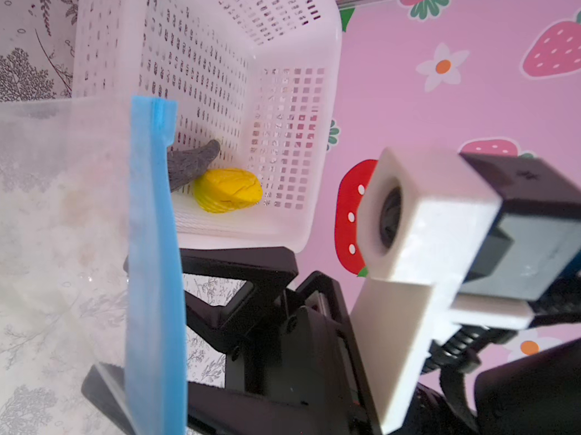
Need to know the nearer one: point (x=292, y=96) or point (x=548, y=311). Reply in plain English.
Point (x=548, y=311) is the nearer one.
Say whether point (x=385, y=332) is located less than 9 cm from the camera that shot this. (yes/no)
no
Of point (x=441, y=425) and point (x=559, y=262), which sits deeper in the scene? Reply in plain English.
Farther: point (x=441, y=425)
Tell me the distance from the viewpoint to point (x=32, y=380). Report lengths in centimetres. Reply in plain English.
Approximately 25.1 cm.
